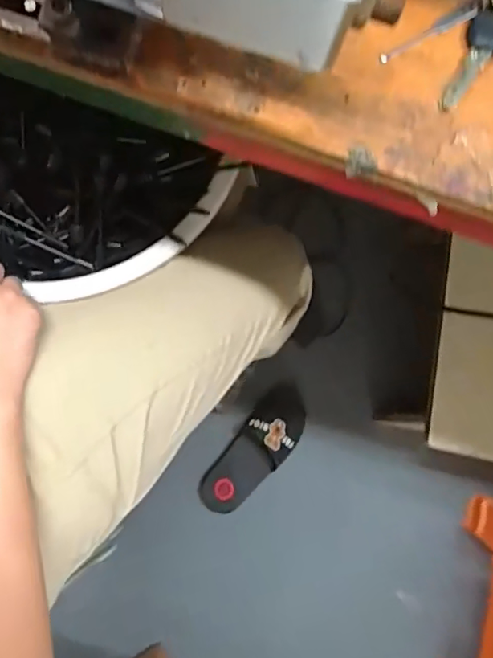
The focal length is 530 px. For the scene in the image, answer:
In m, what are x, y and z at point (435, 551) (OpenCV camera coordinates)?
(0.330, 0.381, 1.024)

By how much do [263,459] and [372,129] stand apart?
767 mm

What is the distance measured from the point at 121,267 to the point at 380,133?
246 millimetres

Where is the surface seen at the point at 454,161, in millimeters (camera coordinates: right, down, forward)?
(111, -91, 277)

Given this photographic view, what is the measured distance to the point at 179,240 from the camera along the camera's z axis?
43.9 cm

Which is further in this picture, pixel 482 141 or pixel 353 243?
pixel 353 243

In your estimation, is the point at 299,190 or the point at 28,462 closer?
the point at 28,462

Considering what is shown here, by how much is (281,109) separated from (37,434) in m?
0.257

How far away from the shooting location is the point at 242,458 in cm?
96.7

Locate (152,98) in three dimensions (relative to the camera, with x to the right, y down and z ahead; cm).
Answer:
(-5.2, -12.7, 27.2)

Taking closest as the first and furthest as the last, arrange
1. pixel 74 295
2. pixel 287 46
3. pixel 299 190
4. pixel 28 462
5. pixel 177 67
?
pixel 287 46, pixel 177 67, pixel 28 462, pixel 74 295, pixel 299 190

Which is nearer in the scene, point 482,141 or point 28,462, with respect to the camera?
point 482,141

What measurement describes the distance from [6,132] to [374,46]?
1.015 feet

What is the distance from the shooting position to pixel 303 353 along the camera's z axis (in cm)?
100.9

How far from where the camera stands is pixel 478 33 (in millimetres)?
275

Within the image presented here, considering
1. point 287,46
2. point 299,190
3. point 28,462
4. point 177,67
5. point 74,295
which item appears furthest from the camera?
point 299,190

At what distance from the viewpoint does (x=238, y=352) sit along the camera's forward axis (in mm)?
457

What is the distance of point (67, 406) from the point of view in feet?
1.195

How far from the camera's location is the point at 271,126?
26.9 centimetres

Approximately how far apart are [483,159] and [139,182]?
0.286 m

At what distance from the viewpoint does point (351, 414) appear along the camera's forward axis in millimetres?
1005

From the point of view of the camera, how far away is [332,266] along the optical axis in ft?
3.189

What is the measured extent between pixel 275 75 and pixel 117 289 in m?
0.227
